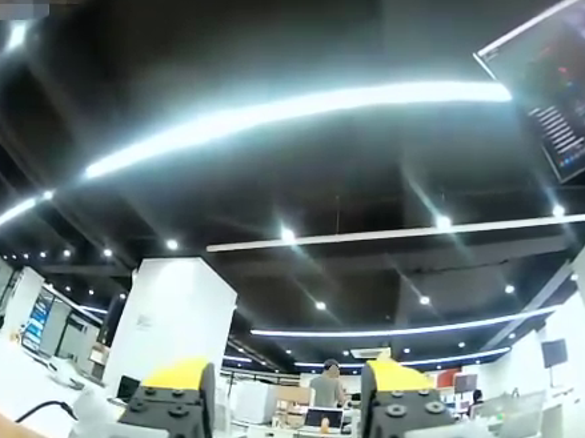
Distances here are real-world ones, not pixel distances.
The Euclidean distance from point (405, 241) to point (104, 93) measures 139.7 in.
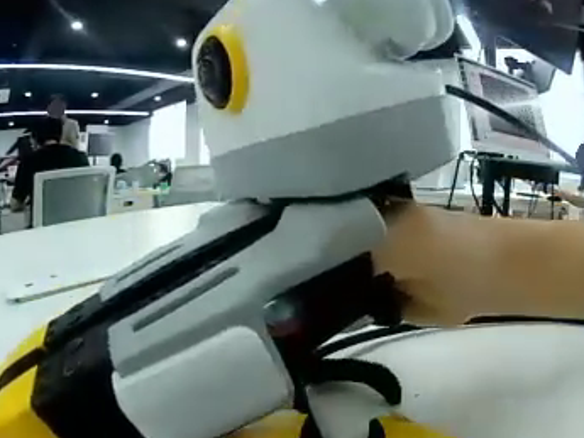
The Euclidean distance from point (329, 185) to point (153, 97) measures 258.4 in.
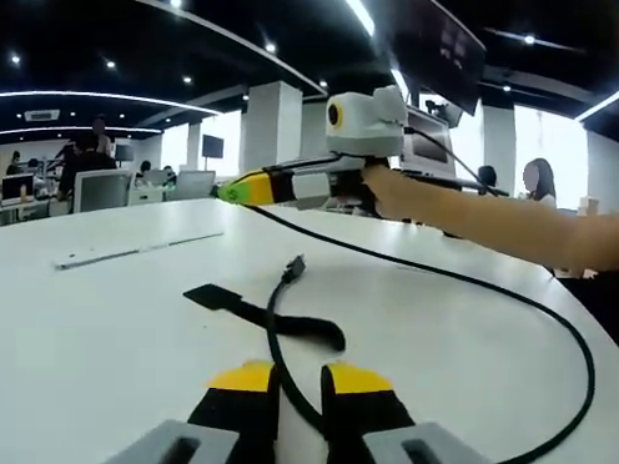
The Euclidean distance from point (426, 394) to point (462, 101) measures 41.2 in.
